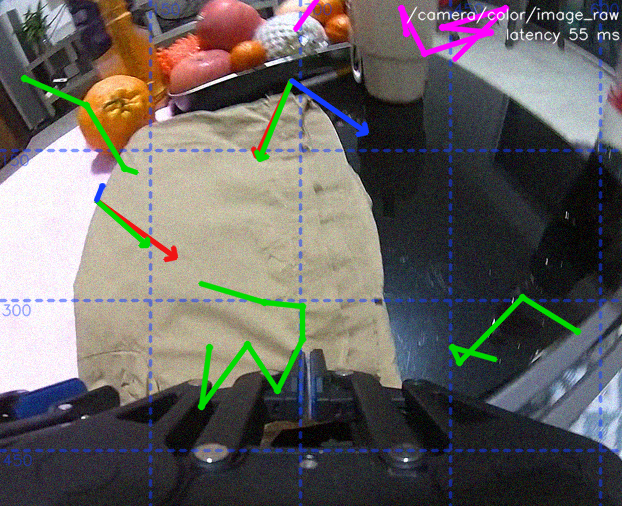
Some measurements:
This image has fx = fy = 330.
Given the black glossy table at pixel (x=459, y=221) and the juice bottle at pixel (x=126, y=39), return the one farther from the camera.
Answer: juice bottle
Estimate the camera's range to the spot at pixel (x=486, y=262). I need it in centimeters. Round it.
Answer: 19
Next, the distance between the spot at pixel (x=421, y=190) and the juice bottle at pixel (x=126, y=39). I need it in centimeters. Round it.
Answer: 37
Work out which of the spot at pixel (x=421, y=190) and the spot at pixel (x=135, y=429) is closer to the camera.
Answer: spot at pixel (x=135, y=429)
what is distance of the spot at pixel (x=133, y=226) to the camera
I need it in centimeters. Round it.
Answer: 20
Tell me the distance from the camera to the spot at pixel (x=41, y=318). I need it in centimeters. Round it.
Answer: 21
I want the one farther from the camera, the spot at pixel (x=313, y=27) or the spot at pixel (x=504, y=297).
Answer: spot at pixel (x=313, y=27)
